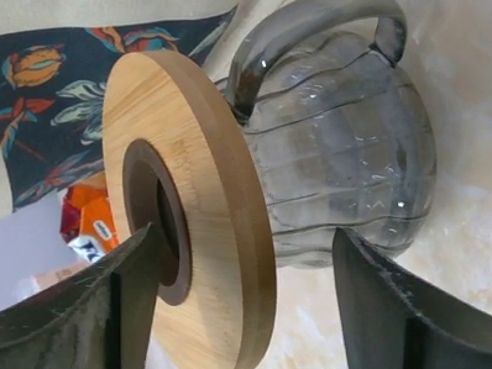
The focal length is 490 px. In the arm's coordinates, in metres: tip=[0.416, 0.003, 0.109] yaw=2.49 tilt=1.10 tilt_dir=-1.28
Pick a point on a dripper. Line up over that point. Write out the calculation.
Dripper: pixel (250, 230)
Spot straight below the gripper: (367, 204)
Offset right in the picture: about 0.019 m (measured parallel to the ground, though from here the point appears left of the landing spot)
Offset up in the picture: about 0.013 m (measured parallel to the ground, though from here the point appears below the landing spot)
Picture right, in the arm's axes = (cos(yaw), sin(yaw)) = (cos(2.49), sin(2.49)) = (-0.795, 0.606)
Picture up, in the arm's axes = (-sin(yaw), cos(yaw)) = (-0.606, -0.795)
Move = offset right * picture right + offset up * picture up = 0.019 * (-0.795, 0.606) + 0.013 * (-0.606, -0.795) = (-0.023, 0.001) m
New position = tip + move = (0.416, 0.003) + (-0.023, 0.001) = (0.393, 0.004) m
Distance to move = sqrt((-0.023)^2 + 0.001^2) = 0.023 m
Lined up already (within 0.02 m)? 0.023 >= 0.02, so no
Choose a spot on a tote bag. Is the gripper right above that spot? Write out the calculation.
Tote bag: pixel (12, 32)
Spot straight below the gripper: (367, 204)
Offset right in the picture: about -0.124 m
Offset up in the picture: about 0.056 m
Picture right, in the arm's axes = (cos(yaw), sin(yaw)) = (cos(2.49), sin(2.49)) = (-0.795, 0.606)
Picture up, in the arm's axes = (-sin(yaw), cos(yaw)) = (-0.606, -0.795)
Move = offset right * picture right + offset up * picture up = -0.124 * (-0.795, 0.606) + 0.056 * (-0.606, -0.795) = (0.065, -0.120) m
New position = tip + move = (0.416, 0.003) + (0.065, -0.120) = (0.481, -0.117) m
Distance to move = sqrt(0.065^2 + (-0.120)^2) = 0.136 m
Lined up (within 0.02 m)? 0.136 >= 0.02, so no
